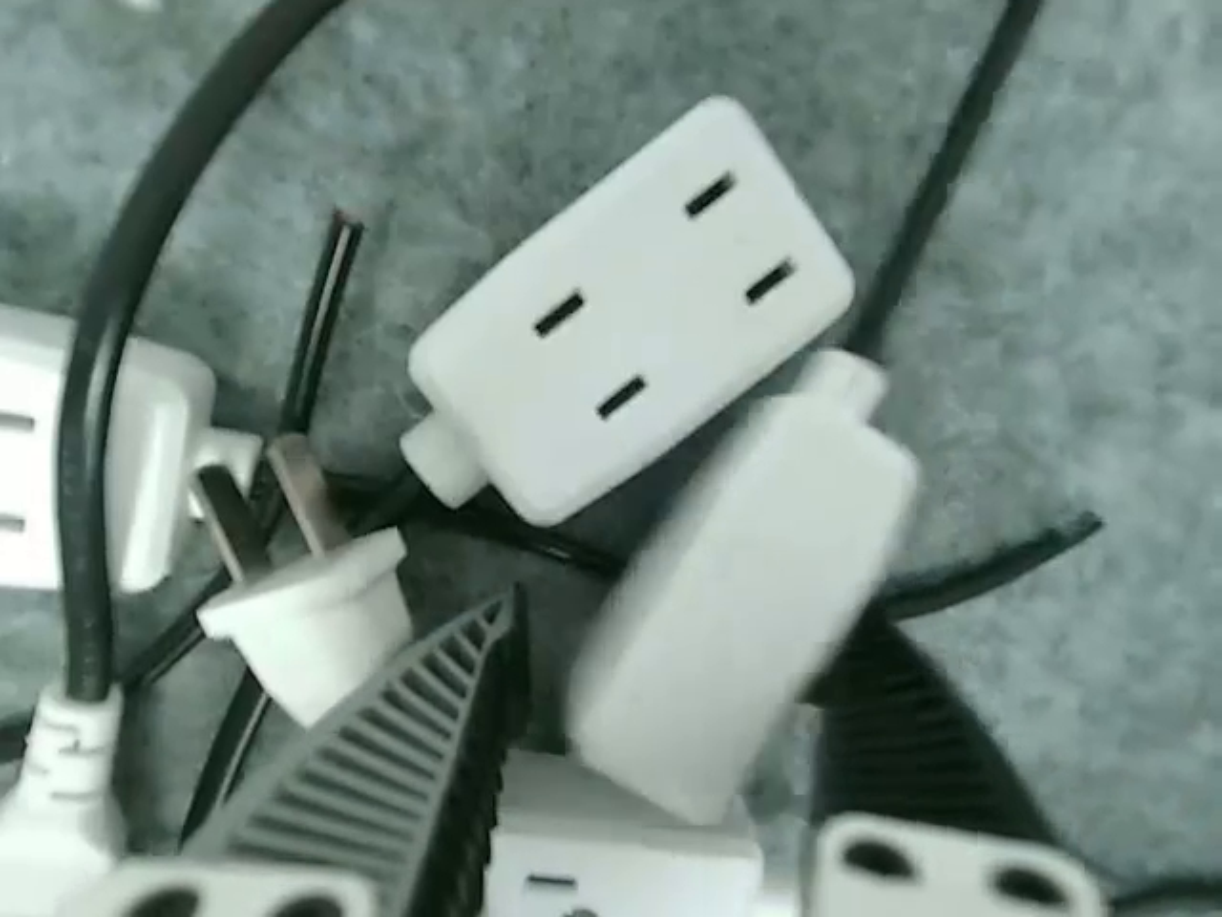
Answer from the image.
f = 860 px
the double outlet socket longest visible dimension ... 5.7 cm
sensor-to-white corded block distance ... 10.1 cm
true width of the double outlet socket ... 2.9 cm
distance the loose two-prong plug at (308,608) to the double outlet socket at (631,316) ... 5.1 cm
